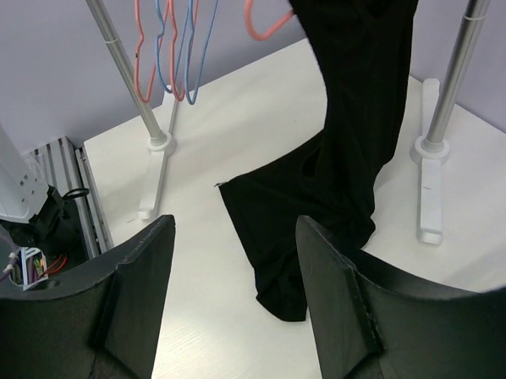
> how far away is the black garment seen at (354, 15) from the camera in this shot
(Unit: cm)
28.5
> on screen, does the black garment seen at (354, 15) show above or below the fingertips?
above
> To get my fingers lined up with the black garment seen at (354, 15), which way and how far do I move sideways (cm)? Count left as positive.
-10.4
